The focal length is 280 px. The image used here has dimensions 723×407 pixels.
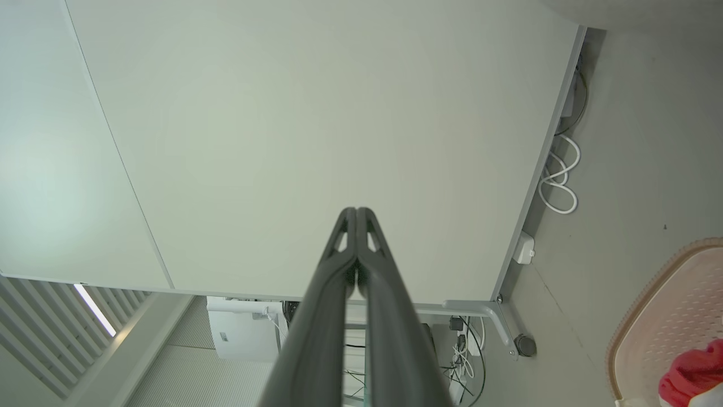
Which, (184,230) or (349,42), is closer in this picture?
(349,42)

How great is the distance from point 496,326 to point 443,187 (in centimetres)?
53.8

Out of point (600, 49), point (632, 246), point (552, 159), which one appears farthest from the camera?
point (552, 159)

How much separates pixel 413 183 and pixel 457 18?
0.391 meters

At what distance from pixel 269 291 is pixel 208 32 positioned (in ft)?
2.669

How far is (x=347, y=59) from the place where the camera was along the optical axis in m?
0.620

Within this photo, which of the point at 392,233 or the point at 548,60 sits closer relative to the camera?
the point at 548,60

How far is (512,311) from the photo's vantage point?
3.190 feet

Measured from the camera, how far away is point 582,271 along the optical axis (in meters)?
0.651

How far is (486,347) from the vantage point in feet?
3.856

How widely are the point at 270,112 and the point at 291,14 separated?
22.0cm

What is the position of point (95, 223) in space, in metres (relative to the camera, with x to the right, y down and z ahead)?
(-0.874, 0.076, 0.881)

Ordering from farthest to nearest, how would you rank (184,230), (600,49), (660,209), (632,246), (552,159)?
(184,230), (552,159), (600,49), (632,246), (660,209)

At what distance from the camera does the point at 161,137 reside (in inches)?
28.45

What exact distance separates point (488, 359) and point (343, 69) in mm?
1250

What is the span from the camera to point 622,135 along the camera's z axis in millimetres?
546

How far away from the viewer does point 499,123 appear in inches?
26.50

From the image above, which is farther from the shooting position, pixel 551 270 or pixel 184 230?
pixel 184 230

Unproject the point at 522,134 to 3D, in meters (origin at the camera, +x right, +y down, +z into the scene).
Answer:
(0.410, -0.167, 0.683)

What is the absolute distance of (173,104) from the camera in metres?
0.680

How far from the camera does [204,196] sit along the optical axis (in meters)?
0.813

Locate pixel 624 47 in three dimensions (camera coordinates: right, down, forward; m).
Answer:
(0.548, -0.316, 0.534)

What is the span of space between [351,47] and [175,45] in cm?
40.2
